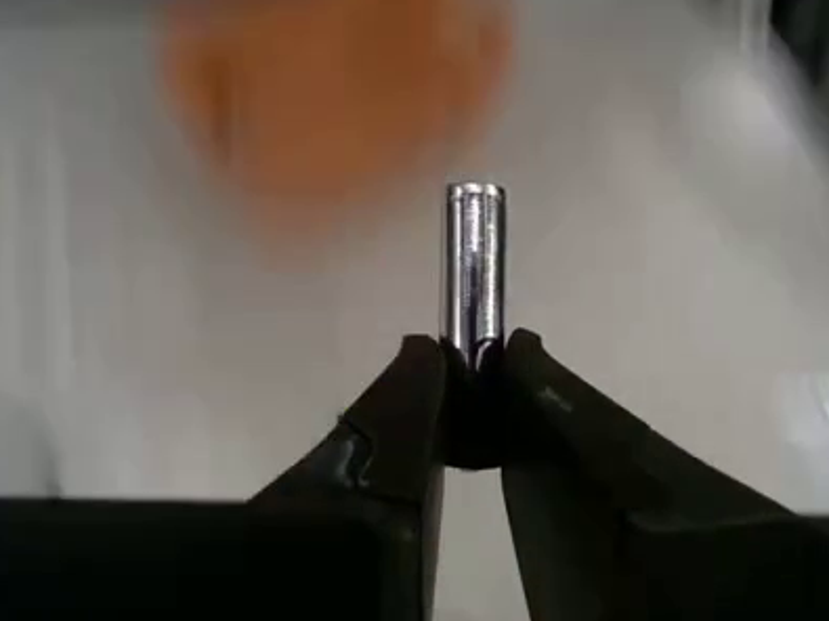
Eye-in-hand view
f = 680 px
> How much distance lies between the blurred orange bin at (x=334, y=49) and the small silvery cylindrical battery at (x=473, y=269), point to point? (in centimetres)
27.6 cm
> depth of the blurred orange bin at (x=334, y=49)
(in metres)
0.350 m
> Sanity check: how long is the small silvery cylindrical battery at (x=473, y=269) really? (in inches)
1.1 in
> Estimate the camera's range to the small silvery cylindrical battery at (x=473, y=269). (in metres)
0.100 m
